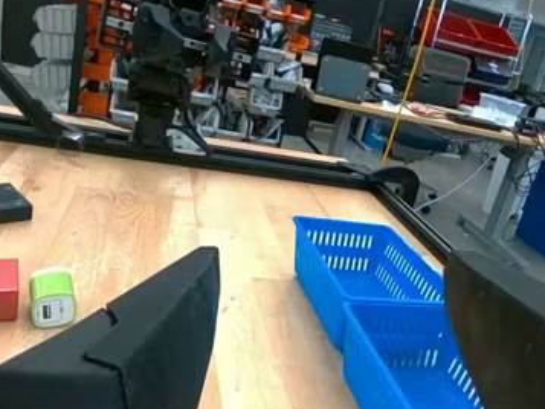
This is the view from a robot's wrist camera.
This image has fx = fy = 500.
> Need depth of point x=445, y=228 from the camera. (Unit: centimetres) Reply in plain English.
Along the camera's viewing axis, point x=445, y=228 is 319 cm out.
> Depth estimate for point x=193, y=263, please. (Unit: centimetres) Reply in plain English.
The distance between the lens and point x=193, y=263 is 10 cm.
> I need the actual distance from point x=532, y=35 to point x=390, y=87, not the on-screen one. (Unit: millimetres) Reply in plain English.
The Euclidean distance from point x=532, y=35 to point x=390, y=87 measures 3178 mm.
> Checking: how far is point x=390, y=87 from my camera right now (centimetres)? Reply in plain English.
From the lens, point x=390, y=87 is about 269 cm away.
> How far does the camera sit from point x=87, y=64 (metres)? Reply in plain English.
The depth of point x=87, y=64 is 2.55 m.
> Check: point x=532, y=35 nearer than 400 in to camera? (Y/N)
Y
